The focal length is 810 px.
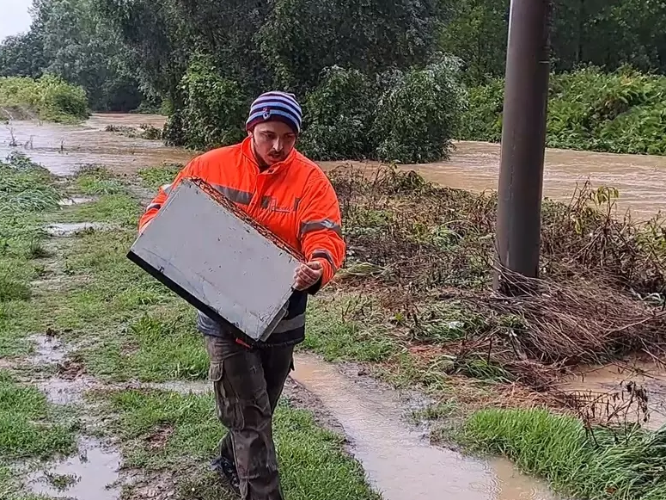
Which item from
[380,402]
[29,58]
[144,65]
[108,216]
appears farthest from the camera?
[29,58]

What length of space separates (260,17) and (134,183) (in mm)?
6592

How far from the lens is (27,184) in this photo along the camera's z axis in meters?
12.9

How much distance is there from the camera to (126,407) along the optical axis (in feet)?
13.6

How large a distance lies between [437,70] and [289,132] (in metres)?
15.8

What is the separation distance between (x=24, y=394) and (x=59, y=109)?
121 ft

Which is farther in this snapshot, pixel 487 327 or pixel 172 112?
pixel 172 112

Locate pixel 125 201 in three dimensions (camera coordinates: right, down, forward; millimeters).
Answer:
(-2938, -683, 11295)

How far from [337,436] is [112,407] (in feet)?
3.92

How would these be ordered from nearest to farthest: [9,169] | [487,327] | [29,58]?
[487,327] → [9,169] → [29,58]

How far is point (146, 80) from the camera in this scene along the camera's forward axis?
22454 millimetres

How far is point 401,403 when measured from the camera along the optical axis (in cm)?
448

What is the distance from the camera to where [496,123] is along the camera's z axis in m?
26.8

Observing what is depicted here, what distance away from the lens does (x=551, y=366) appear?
4914mm

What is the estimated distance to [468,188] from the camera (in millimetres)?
14350

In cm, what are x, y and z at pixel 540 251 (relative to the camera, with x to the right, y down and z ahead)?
(150, 1, 597)

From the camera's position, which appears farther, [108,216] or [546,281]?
[108,216]

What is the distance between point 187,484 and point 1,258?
4816mm

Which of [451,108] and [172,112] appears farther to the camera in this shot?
[172,112]

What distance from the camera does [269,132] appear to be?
2.69 m

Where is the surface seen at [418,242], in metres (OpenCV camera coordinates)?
(0.79, -0.07, 7.48)

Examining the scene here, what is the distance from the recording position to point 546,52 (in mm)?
5373

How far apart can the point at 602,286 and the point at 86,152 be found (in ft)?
60.4
